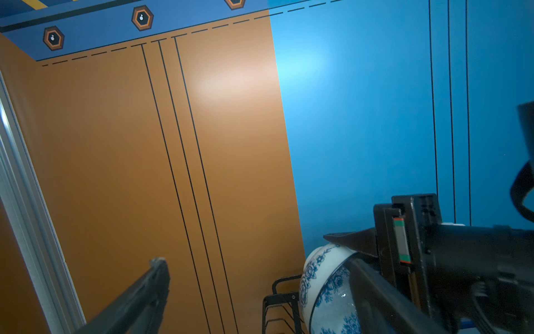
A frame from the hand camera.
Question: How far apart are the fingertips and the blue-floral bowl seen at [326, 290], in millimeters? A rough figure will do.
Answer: About 132 millimetres from the blue-floral bowl seen at [326, 290].

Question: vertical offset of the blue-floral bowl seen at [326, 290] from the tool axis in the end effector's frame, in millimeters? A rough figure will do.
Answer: The gripper's vertical error to the blue-floral bowl seen at [326, 290], expressed in its own frame, is 101 millimetres down.

